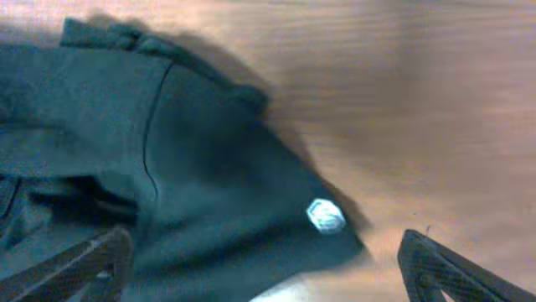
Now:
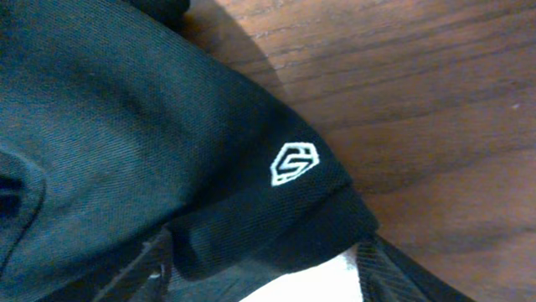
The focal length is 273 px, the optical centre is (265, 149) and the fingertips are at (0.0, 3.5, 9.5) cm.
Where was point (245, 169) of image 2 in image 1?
[296, 211]
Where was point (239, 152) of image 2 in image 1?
[292, 203]
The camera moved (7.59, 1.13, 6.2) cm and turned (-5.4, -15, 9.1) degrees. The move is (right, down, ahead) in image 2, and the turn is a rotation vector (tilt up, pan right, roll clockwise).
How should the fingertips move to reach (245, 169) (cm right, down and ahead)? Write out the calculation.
Same point in image 1: (296, 211)
Lens distortion: small
Corrected for the turn = (296, 211) rotated by (5.4, 15, -9.1) degrees = (379, 176)
Shift in x = 379 - 245 = 134 px
Pixels from centre = 379 - 265 = 114 px
Depth = (focal length × move right - pixels from centre × move ahead) / shift = (273 × 7.59 - 114 × 6.2) / 134 = (2072.07 - 706.8) / 134 = 1365.27 / 134 = 10.2 cm
Right of the camera = (x - centre x) × depth / focal length = (245 - 265) × 10.2 / 273 = -0.7 cm
Down from the camera = (y - centre y) × depth / focal length = (169 - 149) × 10.2 / 273 = 0.7 cm
From the fingertips = (right, down, depth) - fingertips = (-0.7, 0.7, 10.2) - (0.0, 3.5, 9.5) = (-0.7, -2.8, 0.7) cm
Would closing now pinch that exact spot? no
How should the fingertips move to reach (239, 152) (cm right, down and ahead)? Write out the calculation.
Same point in image 1: (292, 203)
Lens distortion: small
Corrected for the turn = (292, 203) rotated by (5.4, 15, -9.1) degrees = (374, 168)
Shift in x = 374 - 239 = 135 px
Pixels from centre = 374 - 265 = 109 px
Depth = (focal length × move right - pixels from centre × move ahead) / shift = (273 × 7.59 - 109 × 6.2) / 135 = (2072.07 - 675.8) / 135 = 1396.27 / 135 = 10.3 cm
Right of the camera = (x - centre x) × depth / focal length = (239 - 265) × 10.3 / 273 = -1.0 cm
Down from the camera = (y - centre y) × depth / focal length = (152 - 149) × 10.3 / 273 = 0.1 cm
From the fingertips = (right, down, depth) - fingertips = (-1.0, 0.1, 10.3) - (0.0, 3.5, 9.5) = (-1.0, -3.4, 0.8) cm
Would closing now pinch that exact spot? no
